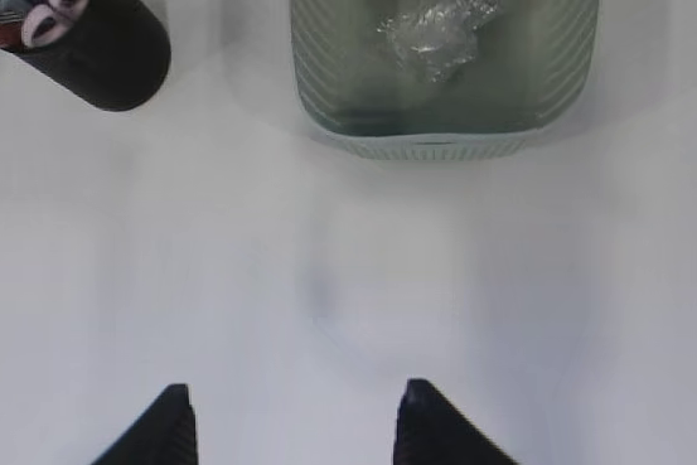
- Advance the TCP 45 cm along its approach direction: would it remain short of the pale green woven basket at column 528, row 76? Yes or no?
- no
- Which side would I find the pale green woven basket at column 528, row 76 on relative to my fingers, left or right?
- right
